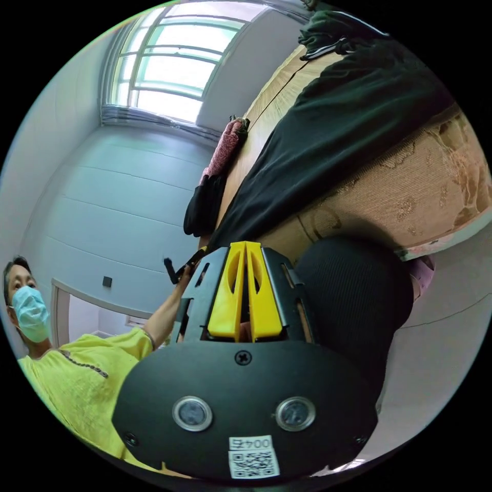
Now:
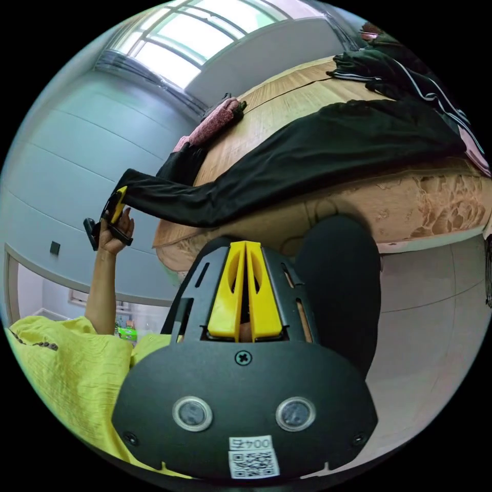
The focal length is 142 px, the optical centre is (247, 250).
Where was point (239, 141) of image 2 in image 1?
[246, 162]
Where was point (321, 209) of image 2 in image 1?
[318, 221]
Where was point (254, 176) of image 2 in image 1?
[251, 199]
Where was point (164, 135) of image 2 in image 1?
[192, 169]
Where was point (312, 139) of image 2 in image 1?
[294, 138]
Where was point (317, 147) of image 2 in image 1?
[299, 146]
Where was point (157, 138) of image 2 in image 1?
[186, 173]
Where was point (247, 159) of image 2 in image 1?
[247, 182]
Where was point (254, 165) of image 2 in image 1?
[251, 187]
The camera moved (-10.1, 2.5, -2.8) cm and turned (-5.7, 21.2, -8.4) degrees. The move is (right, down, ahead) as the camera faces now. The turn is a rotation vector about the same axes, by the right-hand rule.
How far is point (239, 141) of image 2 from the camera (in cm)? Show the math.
Match in image 1: (246, 162)
Lens distortion: too large to triangulate
Depth by eye ≈ 51.2 cm
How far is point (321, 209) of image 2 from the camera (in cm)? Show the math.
Match in image 1: (318, 221)
Lens distortion: too large to triangulate
Depth by eye ≈ 23.8 cm
